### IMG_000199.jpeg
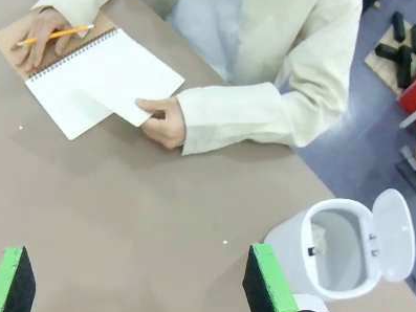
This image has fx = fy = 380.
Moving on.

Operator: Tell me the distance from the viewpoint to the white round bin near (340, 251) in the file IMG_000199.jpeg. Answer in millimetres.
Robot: The white round bin near (340, 251) in the file IMG_000199.jpeg sits about 565 millimetres away.
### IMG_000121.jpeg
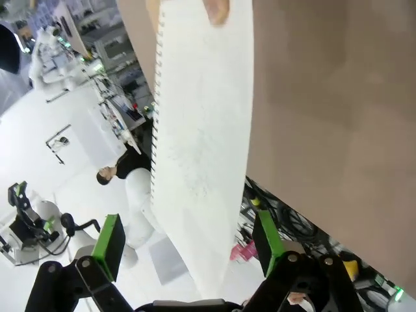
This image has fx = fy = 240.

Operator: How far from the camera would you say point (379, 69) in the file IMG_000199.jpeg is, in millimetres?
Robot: 2165 millimetres from the camera.
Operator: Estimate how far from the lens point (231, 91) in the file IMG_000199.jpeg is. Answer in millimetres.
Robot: Estimated at 599 millimetres.
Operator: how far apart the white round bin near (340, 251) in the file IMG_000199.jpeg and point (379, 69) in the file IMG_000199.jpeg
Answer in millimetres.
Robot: Straight line: 1943 millimetres.
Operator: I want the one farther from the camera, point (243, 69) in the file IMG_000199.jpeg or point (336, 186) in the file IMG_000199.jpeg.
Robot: Farther: point (336, 186) in the file IMG_000199.jpeg
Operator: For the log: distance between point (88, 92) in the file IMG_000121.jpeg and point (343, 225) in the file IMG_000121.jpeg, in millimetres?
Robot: Best guess: 2681 millimetres.
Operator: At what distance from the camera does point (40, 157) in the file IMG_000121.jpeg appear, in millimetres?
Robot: It's roughly 2395 millimetres from the lens.
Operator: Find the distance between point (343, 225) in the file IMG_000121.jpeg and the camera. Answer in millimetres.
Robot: I'd estimate 350 millimetres.
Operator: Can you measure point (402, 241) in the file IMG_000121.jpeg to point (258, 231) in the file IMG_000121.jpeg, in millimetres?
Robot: That's roughly 282 millimetres.
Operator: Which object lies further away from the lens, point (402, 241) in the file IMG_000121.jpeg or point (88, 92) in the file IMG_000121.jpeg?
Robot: Point (88, 92) in the file IMG_000121.jpeg lies farther out.
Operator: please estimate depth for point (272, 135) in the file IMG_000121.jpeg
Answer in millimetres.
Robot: It's about 382 millimetres away.
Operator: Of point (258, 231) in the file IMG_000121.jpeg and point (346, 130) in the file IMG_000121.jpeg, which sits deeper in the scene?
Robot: That would be point (346, 130) in the file IMG_000121.jpeg.
